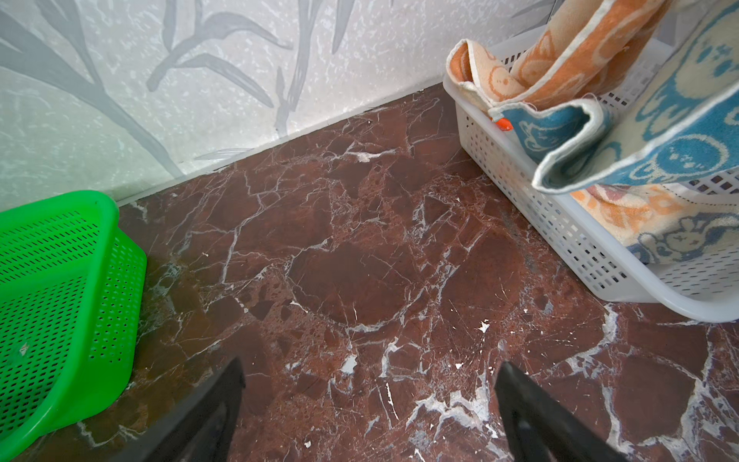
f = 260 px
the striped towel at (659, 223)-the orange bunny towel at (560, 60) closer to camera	the orange bunny towel
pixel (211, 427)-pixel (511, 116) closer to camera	pixel (211, 427)
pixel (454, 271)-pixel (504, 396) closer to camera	pixel (504, 396)
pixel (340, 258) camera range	13.9 inches
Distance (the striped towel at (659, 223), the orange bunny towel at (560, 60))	8.2 inches
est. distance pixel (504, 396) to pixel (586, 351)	10.6 inches
